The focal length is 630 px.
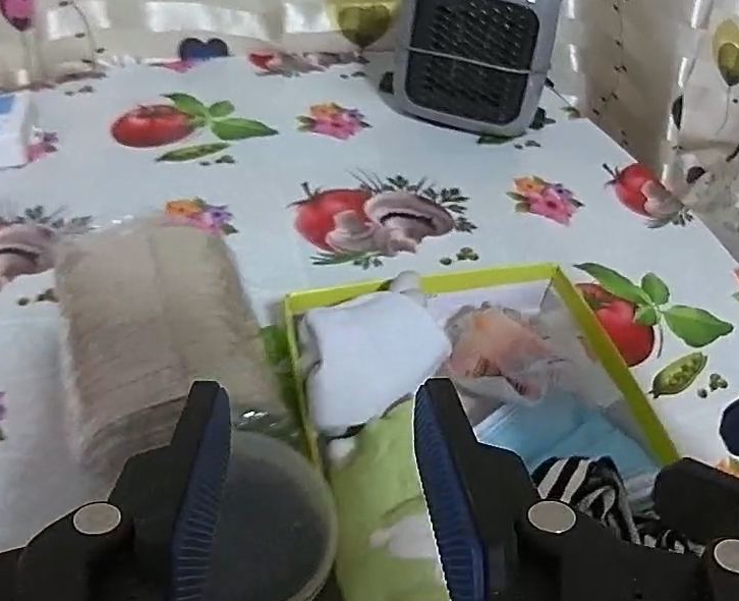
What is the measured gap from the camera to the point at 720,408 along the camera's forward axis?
308 mm

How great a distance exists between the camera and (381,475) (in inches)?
8.67

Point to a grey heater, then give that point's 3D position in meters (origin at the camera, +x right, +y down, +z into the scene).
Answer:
(471, 44), at (0.078, -0.186, 0.430)

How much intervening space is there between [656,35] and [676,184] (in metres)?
0.28

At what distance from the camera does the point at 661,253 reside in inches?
15.76

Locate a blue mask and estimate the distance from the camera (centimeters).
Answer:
(583,433), 26.3 centimeters

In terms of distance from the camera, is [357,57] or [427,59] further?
[357,57]

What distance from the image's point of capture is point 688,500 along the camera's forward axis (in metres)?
0.13

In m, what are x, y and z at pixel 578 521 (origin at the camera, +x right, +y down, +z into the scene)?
(0.029, 0.031, 0.081)

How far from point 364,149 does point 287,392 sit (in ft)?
0.81

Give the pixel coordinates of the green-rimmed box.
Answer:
(420,275)

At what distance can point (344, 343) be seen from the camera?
0.24 metres

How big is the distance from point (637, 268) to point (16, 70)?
1.749 ft

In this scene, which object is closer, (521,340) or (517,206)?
(521,340)

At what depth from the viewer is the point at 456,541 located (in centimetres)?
8.8

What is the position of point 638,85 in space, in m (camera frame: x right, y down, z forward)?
(0.282, -0.213, 0.577)

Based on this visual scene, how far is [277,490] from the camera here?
7.76 inches

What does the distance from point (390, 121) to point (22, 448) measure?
0.36m

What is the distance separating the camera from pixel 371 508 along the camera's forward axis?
8.24 inches

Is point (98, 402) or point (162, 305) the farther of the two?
point (162, 305)
